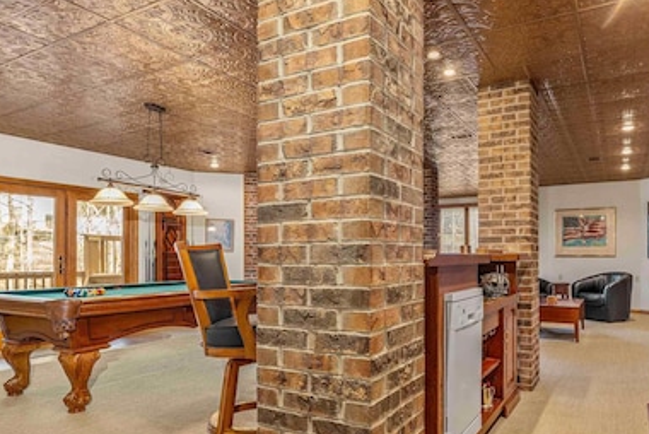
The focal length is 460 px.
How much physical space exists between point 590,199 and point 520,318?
22.8 ft

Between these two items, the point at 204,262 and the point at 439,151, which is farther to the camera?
the point at 439,151

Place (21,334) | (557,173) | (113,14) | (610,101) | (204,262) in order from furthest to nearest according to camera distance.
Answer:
(557,173) → (610,101) → (21,334) → (113,14) → (204,262)

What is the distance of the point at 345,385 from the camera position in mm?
1380

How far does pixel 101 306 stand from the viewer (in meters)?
3.35

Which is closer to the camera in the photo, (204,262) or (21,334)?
(204,262)

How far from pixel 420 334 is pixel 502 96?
2963 mm

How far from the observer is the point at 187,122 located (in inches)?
217

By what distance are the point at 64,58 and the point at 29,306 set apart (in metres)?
1.86

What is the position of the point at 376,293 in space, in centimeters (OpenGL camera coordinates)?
(16, -24, -139)

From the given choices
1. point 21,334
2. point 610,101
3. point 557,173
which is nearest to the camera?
point 21,334

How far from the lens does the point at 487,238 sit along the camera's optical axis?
152 inches

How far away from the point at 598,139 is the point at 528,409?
4.09m

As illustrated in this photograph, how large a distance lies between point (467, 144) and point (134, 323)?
460 centimetres

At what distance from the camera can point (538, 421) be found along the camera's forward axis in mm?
2969

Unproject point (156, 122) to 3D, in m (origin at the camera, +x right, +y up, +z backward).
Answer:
(-1.87, 1.05, -5.54)

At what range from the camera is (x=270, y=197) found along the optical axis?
5.19 ft

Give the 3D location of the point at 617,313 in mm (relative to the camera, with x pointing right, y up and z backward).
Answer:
(4992, -1645, -7312)

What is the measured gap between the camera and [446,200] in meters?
10.9

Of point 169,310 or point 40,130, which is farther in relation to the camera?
point 40,130

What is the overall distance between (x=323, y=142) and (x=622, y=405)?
325 centimetres

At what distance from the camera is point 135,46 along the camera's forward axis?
3.55 meters

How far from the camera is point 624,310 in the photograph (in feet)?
24.3
